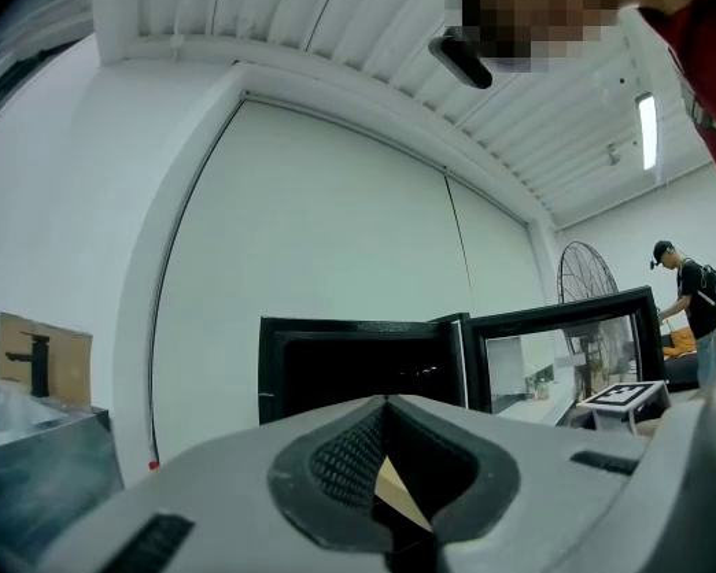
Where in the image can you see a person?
(691, 295)

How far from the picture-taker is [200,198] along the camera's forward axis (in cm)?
85.1

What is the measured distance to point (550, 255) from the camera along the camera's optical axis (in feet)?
7.183

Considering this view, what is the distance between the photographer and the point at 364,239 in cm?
114.8

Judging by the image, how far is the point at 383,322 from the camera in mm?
368

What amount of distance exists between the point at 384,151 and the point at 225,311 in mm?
1564

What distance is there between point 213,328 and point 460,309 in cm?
139.5

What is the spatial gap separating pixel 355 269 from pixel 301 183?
1.909 feet

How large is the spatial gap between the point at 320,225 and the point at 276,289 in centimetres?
40.8

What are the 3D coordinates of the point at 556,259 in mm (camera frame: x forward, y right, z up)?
(2283, 2921, 439)

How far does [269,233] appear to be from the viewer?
0.944 meters

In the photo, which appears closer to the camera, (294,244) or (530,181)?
(294,244)

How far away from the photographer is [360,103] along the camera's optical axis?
1.258m

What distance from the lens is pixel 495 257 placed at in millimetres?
1744

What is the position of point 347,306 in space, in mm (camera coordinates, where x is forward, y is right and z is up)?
(994, -50, -96)

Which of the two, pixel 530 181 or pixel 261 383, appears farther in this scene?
pixel 530 181

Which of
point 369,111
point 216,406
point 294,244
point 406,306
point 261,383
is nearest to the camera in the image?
point 261,383

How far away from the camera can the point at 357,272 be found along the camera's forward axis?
1070 millimetres

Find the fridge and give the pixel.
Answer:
(351, 365)
